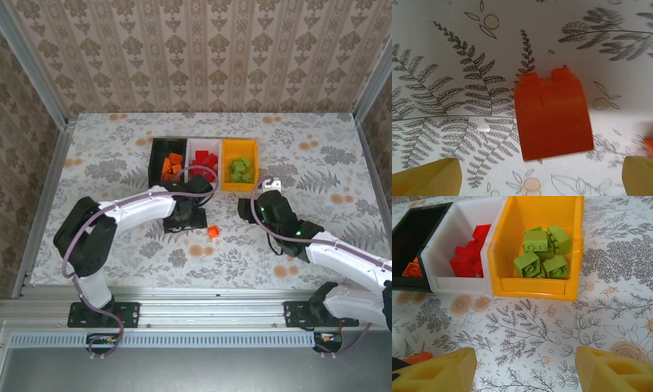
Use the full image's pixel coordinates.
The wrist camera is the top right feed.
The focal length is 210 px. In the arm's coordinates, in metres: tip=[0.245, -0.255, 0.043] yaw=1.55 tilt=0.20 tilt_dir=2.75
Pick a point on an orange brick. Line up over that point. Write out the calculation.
Orange brick: at (552, 113)
Spot straight below the gripper: (542, 166)
Offset right in the picture ≈ 0.005 m
Offset up in the picture ≈ 0.023 m
Picture right, in the arm's axes = (cos(yaw), sin(yaw)) = (cos(1.55), sin(1.55)) = (0.021, 1.000)
Picture up, in the arm's axes = (-sin(yaw), cos(yaw)) = (-1.000, 0.021)
Move = offset right × picture right + offset up × picture up = 0.005 × (0.021, 1.000) + 0.023 × (-1.000, 0.021) = (-0.023, 0.005) m
Target = tip + move = (0.245, -0.255) + (-0.023, 0.005) = (0.222, -0.250) m
Length of the move = √((-0.023)² + 0.005²) = 0.024 m
Already lined up (within 0.02 m)? 0.024 ≥ 0.02, so no
